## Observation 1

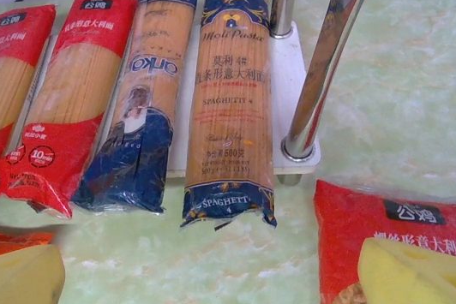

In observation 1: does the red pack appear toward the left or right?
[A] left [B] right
A
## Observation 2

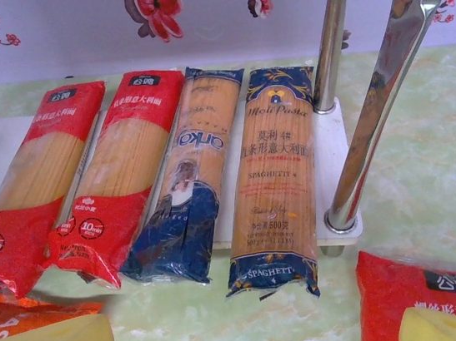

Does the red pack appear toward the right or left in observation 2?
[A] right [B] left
B
